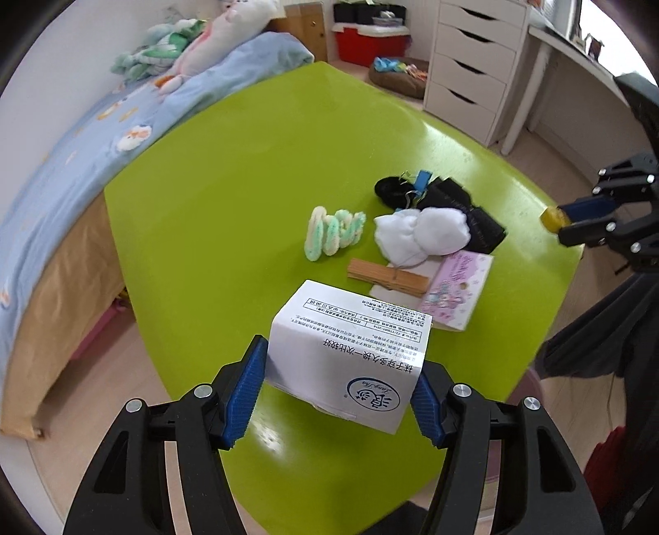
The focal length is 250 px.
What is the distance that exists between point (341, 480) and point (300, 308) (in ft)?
0.430

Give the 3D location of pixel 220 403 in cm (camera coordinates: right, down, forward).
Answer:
(-3.7, 4.1, 7.1)

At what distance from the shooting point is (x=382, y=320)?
0.351 feet

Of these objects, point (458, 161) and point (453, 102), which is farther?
point (453, 102)

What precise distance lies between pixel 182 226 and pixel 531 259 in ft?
1.181

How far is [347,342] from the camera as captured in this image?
0.097 metres

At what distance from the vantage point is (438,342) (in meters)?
0.171

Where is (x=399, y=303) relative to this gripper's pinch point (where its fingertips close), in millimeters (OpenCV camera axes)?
(50, -16, 52)

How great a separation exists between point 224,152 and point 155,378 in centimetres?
61.8

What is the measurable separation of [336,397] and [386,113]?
1.152ft

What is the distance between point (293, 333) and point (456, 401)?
69 millimetres

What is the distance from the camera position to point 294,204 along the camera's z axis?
23.0 cm

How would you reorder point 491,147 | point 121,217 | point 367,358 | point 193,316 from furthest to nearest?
1. point 491,147
2. point 121,217
3. point 193,316
4. point 367,358

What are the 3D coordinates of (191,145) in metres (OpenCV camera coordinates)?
(-0.213, -0.202, 0.299)

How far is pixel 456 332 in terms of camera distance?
17.2 centimetres

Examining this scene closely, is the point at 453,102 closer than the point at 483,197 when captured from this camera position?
No

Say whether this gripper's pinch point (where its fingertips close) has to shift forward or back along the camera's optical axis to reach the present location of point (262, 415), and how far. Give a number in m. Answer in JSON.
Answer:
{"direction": "forward", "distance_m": 0.028}

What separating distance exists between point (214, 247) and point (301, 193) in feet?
0.324

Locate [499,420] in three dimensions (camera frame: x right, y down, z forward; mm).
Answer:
(56, 48, 62)

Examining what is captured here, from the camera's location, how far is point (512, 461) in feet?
0.158

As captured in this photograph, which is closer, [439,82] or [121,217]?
[121,217]

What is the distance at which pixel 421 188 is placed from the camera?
20.6 centimetres

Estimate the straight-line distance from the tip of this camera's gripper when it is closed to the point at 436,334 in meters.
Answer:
0.088

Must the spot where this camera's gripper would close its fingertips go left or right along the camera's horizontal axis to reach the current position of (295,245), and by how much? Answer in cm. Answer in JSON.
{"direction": "left", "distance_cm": 3.1}

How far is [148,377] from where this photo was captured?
53.8 centimetres

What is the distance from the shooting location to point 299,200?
0.760ft

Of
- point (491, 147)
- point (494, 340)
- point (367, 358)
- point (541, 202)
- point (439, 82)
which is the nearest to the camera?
point (367, 358)
